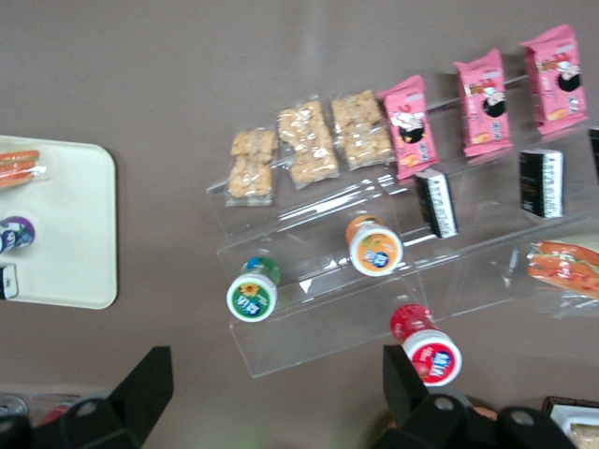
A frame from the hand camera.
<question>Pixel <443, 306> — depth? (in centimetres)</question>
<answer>56.7</answer>
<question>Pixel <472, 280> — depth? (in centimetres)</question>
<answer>56.4</answer>
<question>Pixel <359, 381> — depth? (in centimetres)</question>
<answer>61.3</answer>
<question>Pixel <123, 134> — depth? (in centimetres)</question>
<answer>54.4</answer>
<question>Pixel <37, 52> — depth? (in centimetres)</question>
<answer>52.3</answer>
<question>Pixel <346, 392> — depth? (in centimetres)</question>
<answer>61.9</answer>
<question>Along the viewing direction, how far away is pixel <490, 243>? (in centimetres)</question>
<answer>54.5</answer>
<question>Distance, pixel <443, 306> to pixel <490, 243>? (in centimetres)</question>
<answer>12.1</answer>
